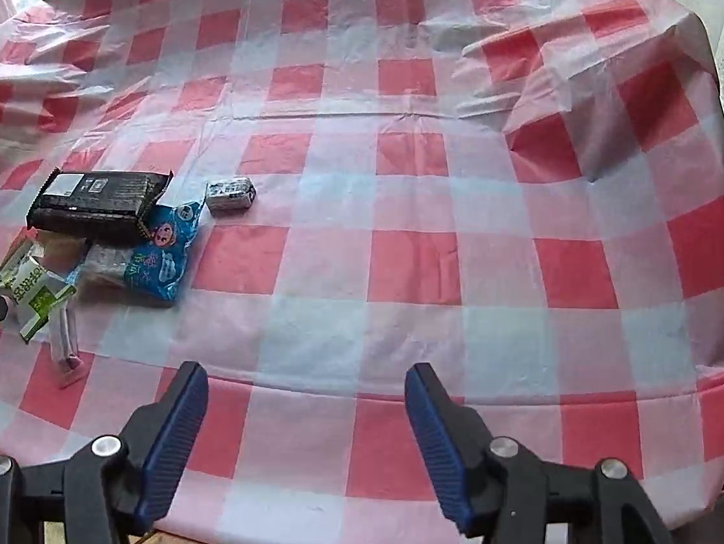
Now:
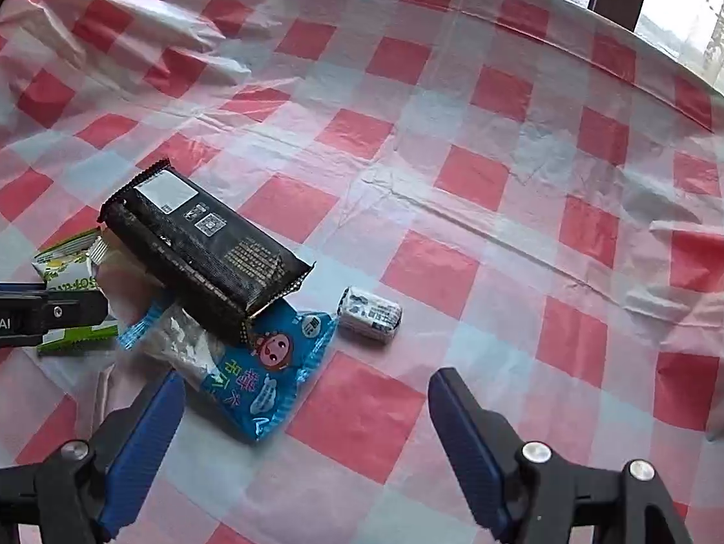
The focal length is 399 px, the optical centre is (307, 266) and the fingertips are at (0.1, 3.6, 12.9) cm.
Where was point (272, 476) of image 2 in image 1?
[189, 319]
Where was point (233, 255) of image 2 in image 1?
[117, 192]
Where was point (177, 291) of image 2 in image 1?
[92, 237]
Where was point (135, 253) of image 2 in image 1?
[60, 231]
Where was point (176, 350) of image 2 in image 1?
[103, 266]
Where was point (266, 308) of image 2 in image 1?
[149, 209]
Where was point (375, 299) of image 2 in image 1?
[228, 181]
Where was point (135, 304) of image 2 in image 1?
[71, 264]
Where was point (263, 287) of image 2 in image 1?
[142, 198]
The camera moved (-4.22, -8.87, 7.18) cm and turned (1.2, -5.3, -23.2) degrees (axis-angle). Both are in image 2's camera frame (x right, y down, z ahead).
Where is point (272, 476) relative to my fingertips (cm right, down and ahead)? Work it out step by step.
Match in image 1: (189, 319)
Lens distortion: too large to triangulate
Depth ~ 17.1 cm
Right of the camera ~ -1.7 cm
Down from the camera ~ 10.0 cm
From the fingertips = (right, down, depth) - fingertips = (-1.7, 10.0, 17.1) - (0.1, 3.6, 12.9) = (-1.8, 6.4, 4.2) cm
Between the fingers? no
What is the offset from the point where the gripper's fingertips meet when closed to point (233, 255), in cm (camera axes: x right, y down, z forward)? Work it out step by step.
Match in image 1: (117, 192)
Lens distortion: too large to triangulate
Depth ~ 20.7 cm
Right of the camera = (x - centre x) * depth / focal length = (233 - 307) * 20.7 / 399 = -3.8 cm
Down from the camera = (y - centre y) * depth / focal length = (255 - 266) * 20.7 / 399 = -0.6 cm
From the fingertips = (right, down, depth) - fingertips = (-3.8, -0.6, 20.7) - (0.1, 3.6, 12.9) = (-3.9, -4.2, 7.8) cm
Between the fingers? no
